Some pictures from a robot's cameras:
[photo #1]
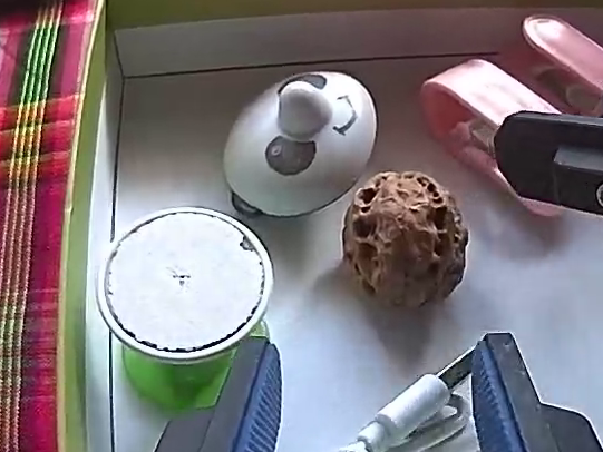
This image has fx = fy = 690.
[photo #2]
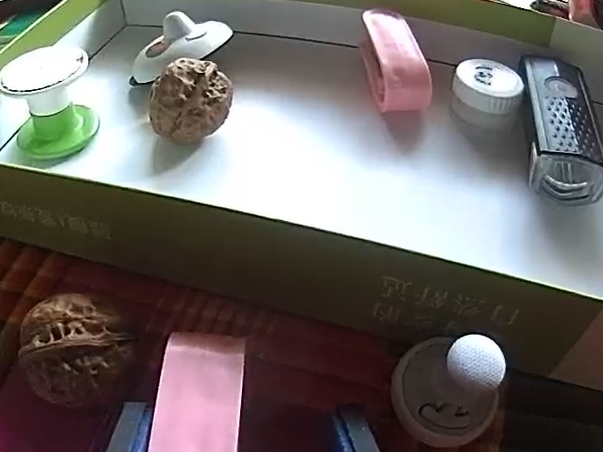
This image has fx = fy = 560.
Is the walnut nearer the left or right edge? left
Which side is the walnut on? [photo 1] right
